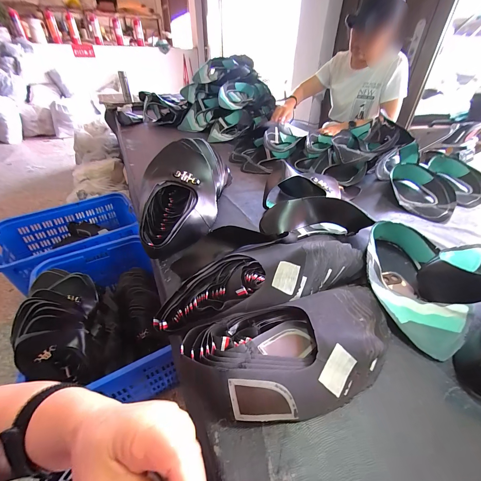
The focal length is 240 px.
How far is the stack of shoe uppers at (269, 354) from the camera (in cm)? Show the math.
Opposite edges: (181, 383), (388, 327)
Actual size: about 26.9 cm
Size in the image = sqrt((388 - 181)^2 + (383 - 327)^2) = 214 px
Distance = focal length * actual size / size in the image = 240 * 26.9 / 214 = 30.2 cm
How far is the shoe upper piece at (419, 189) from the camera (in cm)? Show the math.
Opposite edges: (390, 173), (454, 211)
Actual size: about 21.0 cm
Size in the image = sqrt((454 - 390)^2 + (211 - 173)^2) = 74 px
Distance = focal length * actual size / size in the image = 240 * 21.0 / 74 = 68.1 cm
